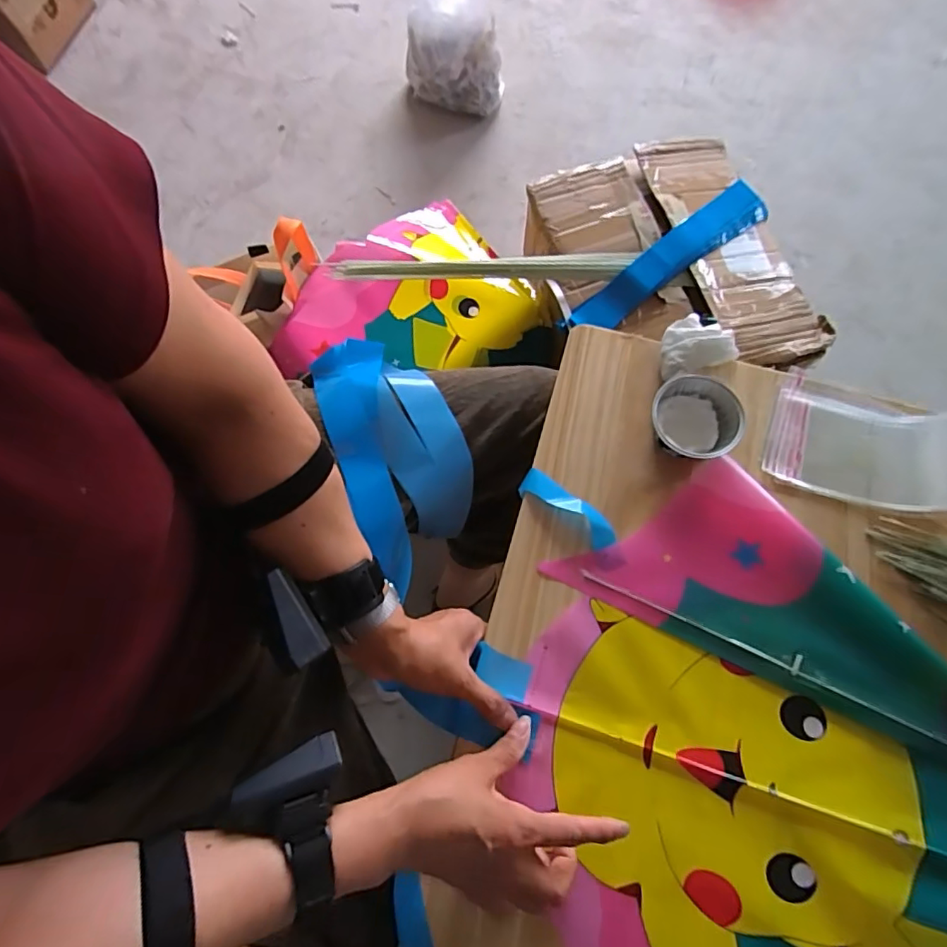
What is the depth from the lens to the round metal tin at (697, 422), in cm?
51.9
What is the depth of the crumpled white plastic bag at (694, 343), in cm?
54.3
